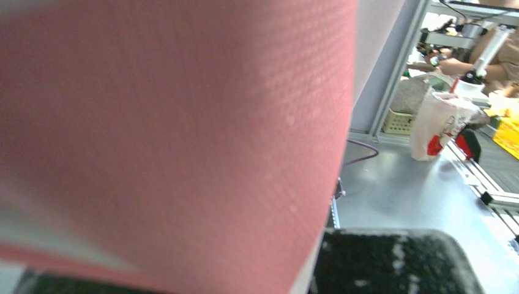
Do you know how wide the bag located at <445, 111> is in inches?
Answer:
4in
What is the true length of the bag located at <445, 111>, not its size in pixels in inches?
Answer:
7in
